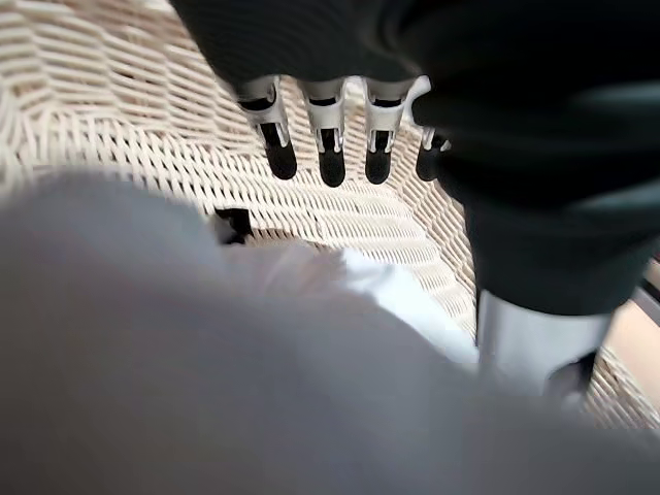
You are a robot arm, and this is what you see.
Input: Quick one: depth of the point at (443, 257) (cm)? Round it. Leave out the unit.
Output: 30
Input: The point at (179, 91) and the point at (573, 334): which one is nearer to the camera?
Output: point at (573, 334)
Input: Depth check: which is nearer the camera, the point at (12, 458) or the point at (56, 85)?
Output: point at (12, 458)
Input: How far is the point at (583, 94) from where the picture was taken (cm)? Round it. Leave out the unit.
Output: 4
